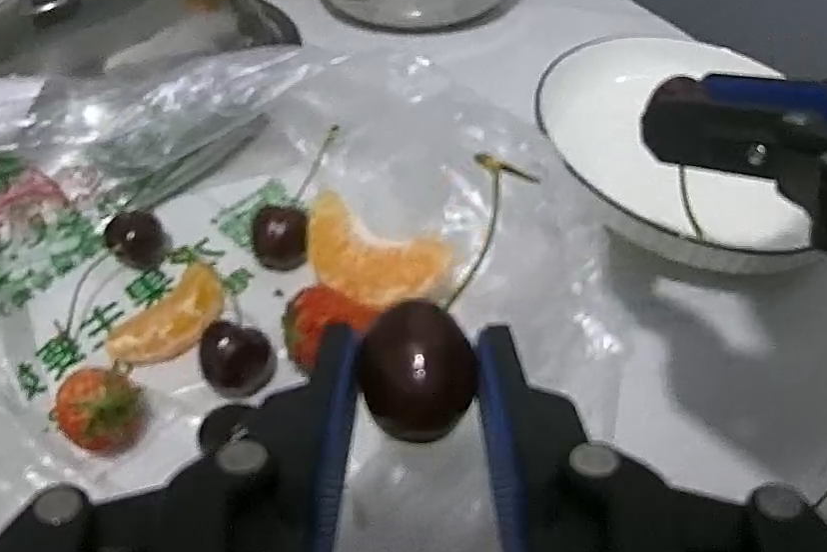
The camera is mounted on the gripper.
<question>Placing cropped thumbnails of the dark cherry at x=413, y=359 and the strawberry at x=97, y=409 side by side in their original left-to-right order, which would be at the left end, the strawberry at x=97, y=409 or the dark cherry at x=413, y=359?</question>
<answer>the strawberry</answer>
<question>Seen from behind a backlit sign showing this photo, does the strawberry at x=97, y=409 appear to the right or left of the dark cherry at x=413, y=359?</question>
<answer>right</answer>
